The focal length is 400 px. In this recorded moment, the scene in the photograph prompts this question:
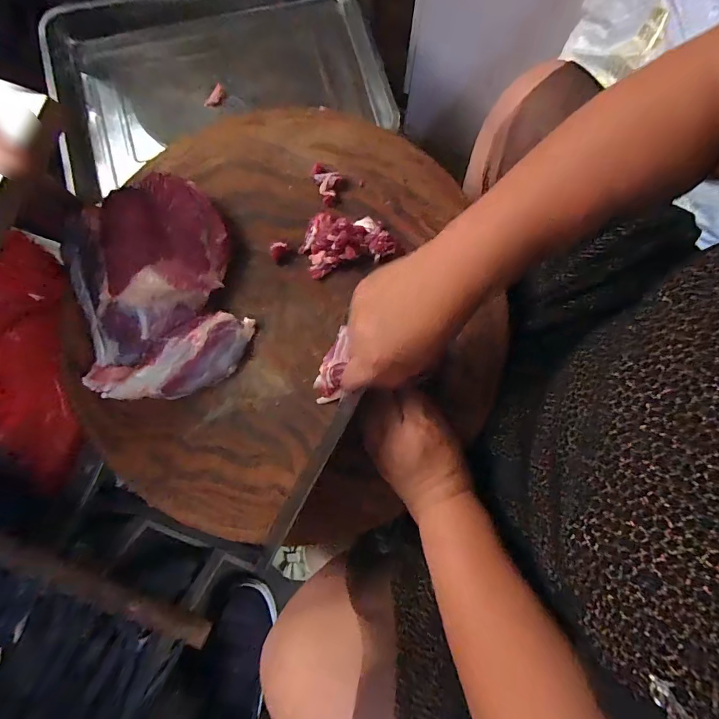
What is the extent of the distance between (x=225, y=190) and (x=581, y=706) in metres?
0.53

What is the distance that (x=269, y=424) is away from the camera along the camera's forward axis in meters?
0.41

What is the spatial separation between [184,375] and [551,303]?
392mm

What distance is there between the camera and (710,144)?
0.23 m

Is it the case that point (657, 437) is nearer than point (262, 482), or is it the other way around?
point (657, 437)

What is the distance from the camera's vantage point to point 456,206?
17.63 inches

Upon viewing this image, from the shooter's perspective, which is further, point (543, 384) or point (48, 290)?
point (48, 290)

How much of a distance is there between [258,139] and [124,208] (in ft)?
0.56

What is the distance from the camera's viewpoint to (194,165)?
44.3 cm

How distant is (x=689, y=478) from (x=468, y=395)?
0.785ft

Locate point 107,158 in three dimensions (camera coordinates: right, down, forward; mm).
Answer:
(-385, -308, 606)

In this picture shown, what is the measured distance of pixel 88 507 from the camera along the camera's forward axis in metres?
0.70

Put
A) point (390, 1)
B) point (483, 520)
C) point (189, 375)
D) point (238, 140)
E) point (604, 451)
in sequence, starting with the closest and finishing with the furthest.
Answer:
point (604, 451)
point (483, 520)
point (189, 375)
point (238, 140)
point (390, 1)

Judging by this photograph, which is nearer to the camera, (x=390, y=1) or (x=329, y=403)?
(x=329, y=403)

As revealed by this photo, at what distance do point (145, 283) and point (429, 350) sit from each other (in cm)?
28.2

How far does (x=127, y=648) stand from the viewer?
0.55 meters

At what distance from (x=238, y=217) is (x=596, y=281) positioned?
1.265 feet

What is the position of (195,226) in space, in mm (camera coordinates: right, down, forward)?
(-165, -133, 398)

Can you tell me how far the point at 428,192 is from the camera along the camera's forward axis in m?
0.45

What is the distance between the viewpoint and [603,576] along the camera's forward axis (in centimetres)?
19.0

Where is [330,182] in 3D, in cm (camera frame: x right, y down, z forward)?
(-3.2, -19.5, 43.7)

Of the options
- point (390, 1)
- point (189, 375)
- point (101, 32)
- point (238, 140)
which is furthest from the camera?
point (390, 1)

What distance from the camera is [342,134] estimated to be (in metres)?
0.45
